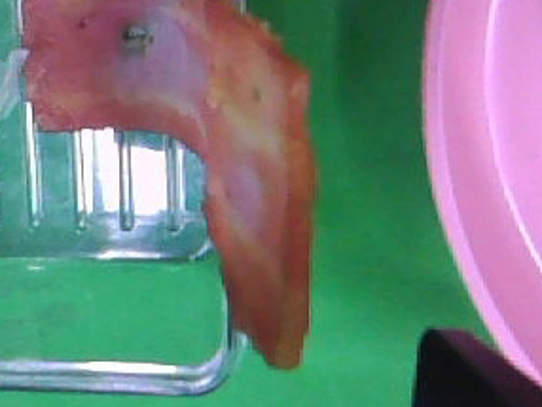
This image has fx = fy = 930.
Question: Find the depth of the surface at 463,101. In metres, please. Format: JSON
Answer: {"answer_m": 0.187}

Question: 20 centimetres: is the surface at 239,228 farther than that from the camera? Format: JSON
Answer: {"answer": false}

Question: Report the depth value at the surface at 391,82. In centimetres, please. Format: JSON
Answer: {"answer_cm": 20.8}

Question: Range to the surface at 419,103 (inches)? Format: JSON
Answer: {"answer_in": 8.2}

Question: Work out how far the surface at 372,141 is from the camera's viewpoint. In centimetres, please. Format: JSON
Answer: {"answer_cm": 21.2}

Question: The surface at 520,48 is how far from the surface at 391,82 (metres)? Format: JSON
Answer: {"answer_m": 0.027}

